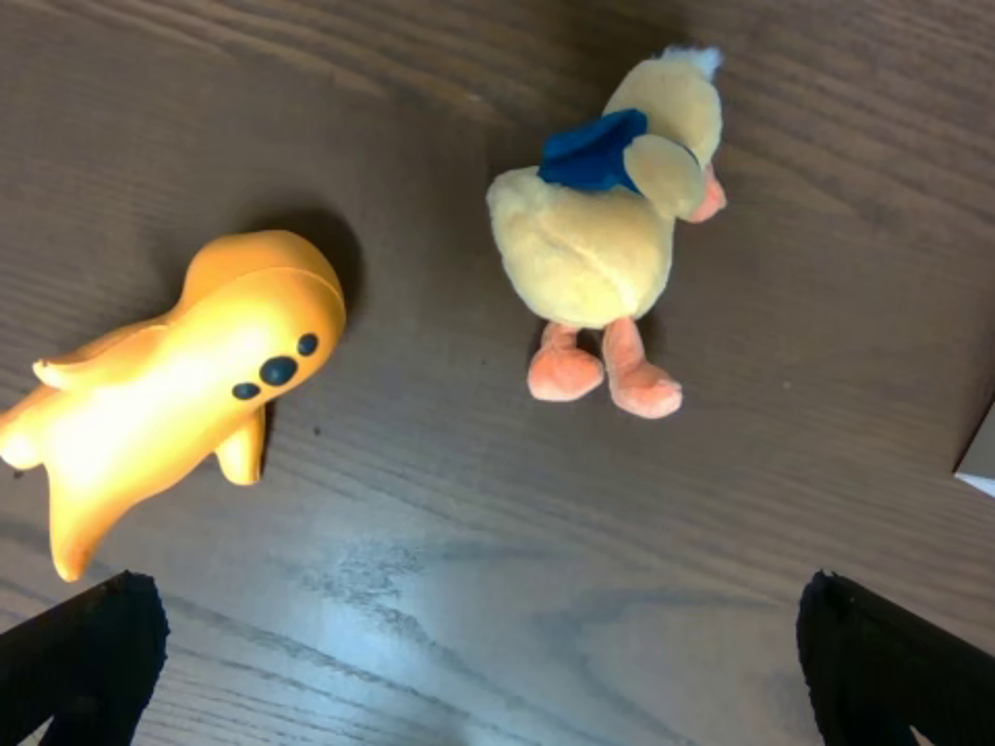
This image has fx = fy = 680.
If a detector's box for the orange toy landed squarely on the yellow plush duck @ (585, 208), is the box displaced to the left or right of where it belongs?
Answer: Right.
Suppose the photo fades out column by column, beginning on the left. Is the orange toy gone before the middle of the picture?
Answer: Yes.
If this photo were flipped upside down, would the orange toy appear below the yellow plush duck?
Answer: No.
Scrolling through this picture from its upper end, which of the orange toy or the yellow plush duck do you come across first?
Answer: The yellow plush duck.
